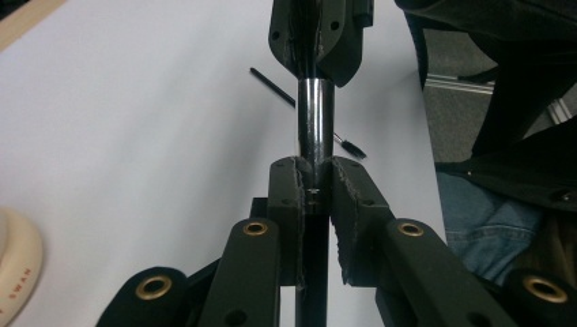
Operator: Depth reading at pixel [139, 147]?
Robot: About 272 mm.
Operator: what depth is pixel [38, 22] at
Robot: It's 434 mm away.
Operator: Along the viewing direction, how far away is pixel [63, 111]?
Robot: About 299 mm.
